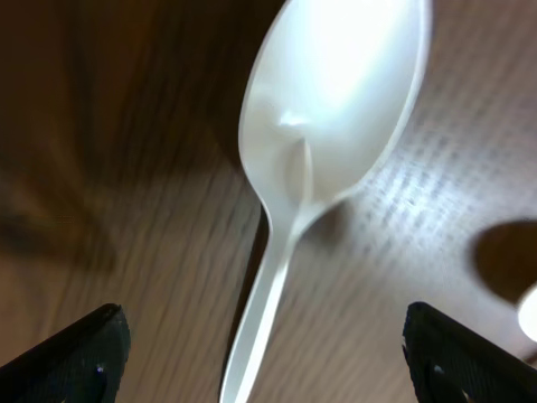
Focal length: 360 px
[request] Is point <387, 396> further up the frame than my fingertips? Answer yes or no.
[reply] no
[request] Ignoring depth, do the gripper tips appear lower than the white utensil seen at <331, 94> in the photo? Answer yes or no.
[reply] yes
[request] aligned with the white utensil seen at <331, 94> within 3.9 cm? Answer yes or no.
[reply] no
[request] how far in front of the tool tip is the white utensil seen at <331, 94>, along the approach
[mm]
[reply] 22 mm
